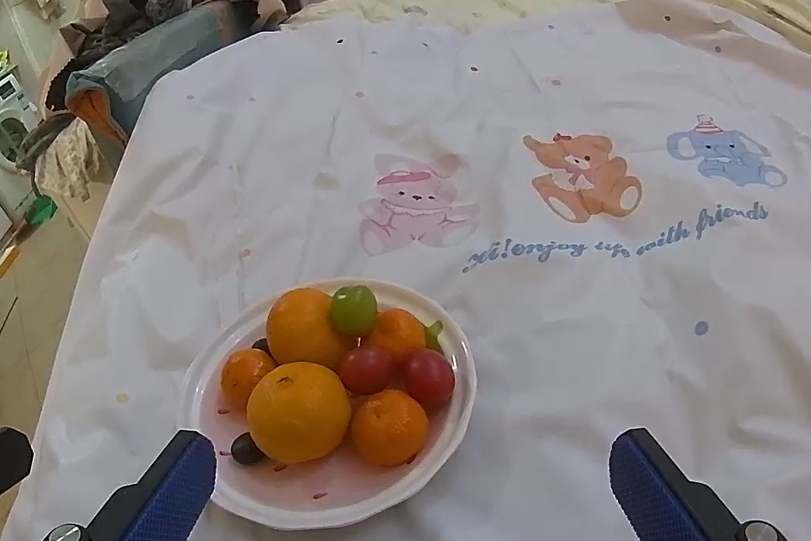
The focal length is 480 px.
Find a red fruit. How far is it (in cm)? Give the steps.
Position in the image: (429, 375)
Opposite edges: (409, 357), (449, 398)
Apparent size = √((449 − 409)² + (398 − 357)²) = 57 px
Real size ≈ 3.5 cm
Distance from the camera = focal length × real size / apparent size = 480 × 3.5 / 57 = 29.5 cm
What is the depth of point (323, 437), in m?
0.257
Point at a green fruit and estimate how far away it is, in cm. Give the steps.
Position in the image: (355, 311)
Opposite edges: (353, 285), (353, 336)
Apparent size = 336 − 285 = 51 px
Real size ≈ 3.2 cm
Distance from the camera = focal length × real size / apparent size = 480 × 3.2 / 51 = 30.1 cm
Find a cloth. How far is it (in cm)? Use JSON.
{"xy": [793, 339], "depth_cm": 23.7}
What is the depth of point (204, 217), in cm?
47.0
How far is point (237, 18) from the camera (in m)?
0.867
